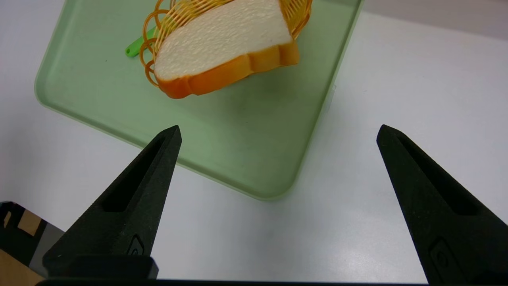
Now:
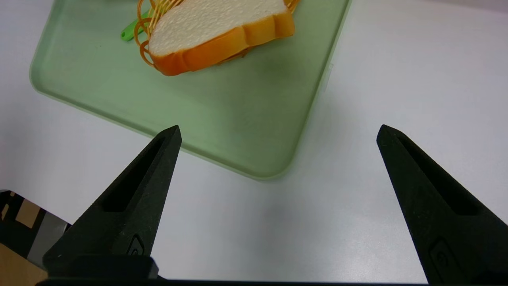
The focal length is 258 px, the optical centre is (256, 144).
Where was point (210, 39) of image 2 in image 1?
[215, 65]
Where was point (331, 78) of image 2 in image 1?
[334, 100]
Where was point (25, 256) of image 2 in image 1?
[27, 264]
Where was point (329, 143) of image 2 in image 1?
[331, 165]
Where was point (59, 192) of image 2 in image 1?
[62, 205]
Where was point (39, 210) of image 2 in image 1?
[41, 221]
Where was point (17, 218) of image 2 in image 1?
[19, 226]
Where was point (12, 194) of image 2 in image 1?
[13, 204]
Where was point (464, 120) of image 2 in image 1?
[464, 145]
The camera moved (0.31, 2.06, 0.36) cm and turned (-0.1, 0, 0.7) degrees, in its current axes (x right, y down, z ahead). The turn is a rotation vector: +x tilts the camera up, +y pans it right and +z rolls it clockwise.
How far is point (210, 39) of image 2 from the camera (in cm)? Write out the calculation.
In image 1: (215, 65)
Lens distortion: small
Corrected for the turn = (215, 65) rotated by (0.1, 0, -0.7) degrees = (214, 65)
Disparity in y = 65 - 39 = 26 px
Pixels from centre = 65 - 144 = -79 px
Depth = (focal length × move down - pixels from centre × move ahead) / disparity = (258 × 2.06 - (-79) × 0.36) / 26 = (531.48 - (-28.44)) / 26 = 559.92 / 26 = 21.5 cm
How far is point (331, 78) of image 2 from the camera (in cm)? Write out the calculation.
In image 1: (334, 100)
Lens distortion: small
Corrected for the turn = (334, 100) rotated by (0.1, 0, -0.7) degrees = (333, 99)
Disparity in y = 99 - 78 = 21 px
Pixels from centre = 99 - 144 = -45 px
Depth = (focal length × move down - pixels from centre × move ahead) / disparity = (258 × 2.06 - (-45) × 0.36) / 21 = (531.48 - (-16.2)) / 21 = 547.68 / 21 = 26.1 cm
